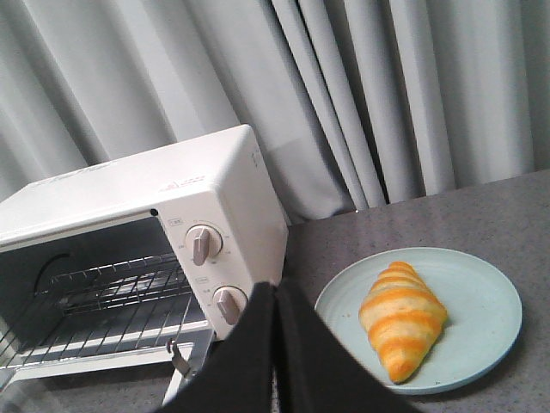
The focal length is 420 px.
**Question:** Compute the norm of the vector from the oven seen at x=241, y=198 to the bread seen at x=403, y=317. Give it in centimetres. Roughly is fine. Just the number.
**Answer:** 20

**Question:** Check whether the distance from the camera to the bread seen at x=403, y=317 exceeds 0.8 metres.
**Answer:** nope

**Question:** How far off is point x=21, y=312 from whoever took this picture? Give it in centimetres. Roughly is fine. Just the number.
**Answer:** 55

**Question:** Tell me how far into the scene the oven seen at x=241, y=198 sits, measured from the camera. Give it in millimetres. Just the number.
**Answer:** 443

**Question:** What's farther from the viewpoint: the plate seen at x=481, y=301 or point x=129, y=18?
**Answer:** point x=129, y=18

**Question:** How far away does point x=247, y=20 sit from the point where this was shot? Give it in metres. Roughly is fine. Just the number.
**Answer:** 0.60

